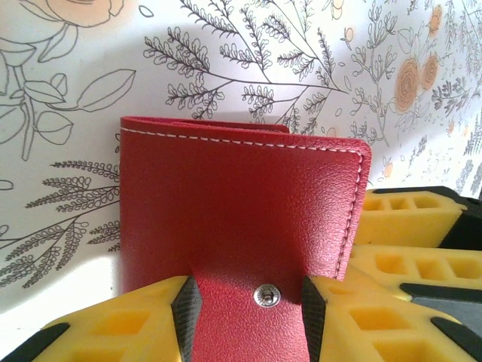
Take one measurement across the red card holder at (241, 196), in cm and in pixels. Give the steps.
Physical span ~ 7.4 cm
Edge pixels: (121, 237), (351, 248)
Apparent span = sqrt((351 - 121)**2 + (248 - 237)**2) = 230 px
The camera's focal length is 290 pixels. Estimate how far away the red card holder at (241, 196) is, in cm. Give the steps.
Depth = focal length * physical span / apparent span = 290 * 7.4 / 230 = 9.3 cm
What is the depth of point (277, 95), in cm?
13.7
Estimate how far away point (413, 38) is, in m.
0.21
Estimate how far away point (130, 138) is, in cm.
8.4
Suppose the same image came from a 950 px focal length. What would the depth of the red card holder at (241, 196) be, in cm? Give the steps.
Depth = focal length * physical span / apparent span = 950 * 7.4 / 230 = 30.6 cm
